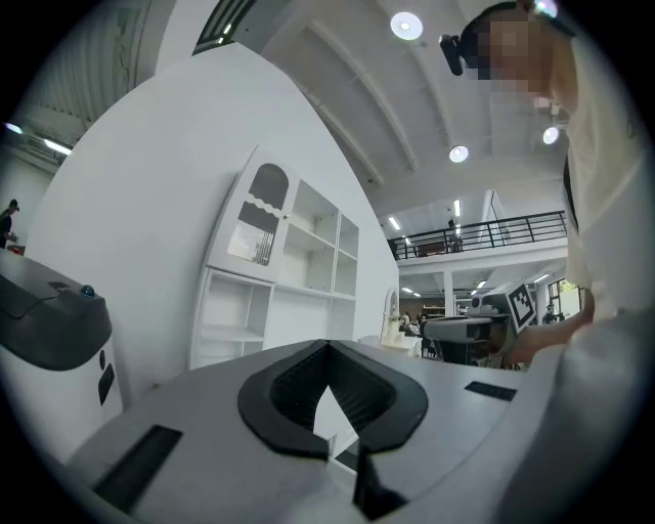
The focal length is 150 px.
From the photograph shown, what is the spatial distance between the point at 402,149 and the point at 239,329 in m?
6.279

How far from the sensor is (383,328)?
2.081m

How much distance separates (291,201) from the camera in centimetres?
79.0

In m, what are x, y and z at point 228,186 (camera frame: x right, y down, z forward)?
(-0.570, -0.434, 0.757)

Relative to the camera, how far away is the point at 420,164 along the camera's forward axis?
446.8cm

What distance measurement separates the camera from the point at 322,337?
1183 mm

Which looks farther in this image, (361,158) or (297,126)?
(361,158)

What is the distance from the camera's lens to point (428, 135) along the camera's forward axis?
3518 millimetres

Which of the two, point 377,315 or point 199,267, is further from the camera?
point 377,315

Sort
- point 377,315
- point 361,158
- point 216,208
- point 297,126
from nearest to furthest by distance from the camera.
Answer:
point 216,208, point 297,126, point 377,315, point 361,158

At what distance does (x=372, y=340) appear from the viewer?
1.708 metres

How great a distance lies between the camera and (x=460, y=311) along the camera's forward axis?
320.3 centimetres

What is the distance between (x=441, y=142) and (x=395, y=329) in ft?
18.865

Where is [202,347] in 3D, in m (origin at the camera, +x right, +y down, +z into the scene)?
(-0.609, 0.424, 0.572)

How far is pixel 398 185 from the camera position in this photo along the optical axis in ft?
16.743

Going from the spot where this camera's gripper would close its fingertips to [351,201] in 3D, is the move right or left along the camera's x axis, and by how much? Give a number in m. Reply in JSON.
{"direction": "right", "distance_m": 0.298}

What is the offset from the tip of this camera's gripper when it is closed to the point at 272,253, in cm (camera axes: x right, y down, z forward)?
(-25.5, -8.9, 57.2)

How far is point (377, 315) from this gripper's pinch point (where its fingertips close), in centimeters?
209.5

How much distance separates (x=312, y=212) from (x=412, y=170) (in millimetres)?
5750

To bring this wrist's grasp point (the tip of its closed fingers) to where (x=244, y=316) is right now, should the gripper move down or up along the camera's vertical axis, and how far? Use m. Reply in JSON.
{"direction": "down", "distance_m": 0.257}

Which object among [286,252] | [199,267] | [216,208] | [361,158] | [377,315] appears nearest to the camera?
[199,267]

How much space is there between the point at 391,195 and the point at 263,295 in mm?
5859

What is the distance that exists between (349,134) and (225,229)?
5491 mm

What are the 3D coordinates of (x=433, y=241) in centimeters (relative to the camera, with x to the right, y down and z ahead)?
(343.7, -64.7, 435.6)

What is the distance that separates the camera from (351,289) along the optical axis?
1.200 meters

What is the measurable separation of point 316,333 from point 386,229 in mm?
5787
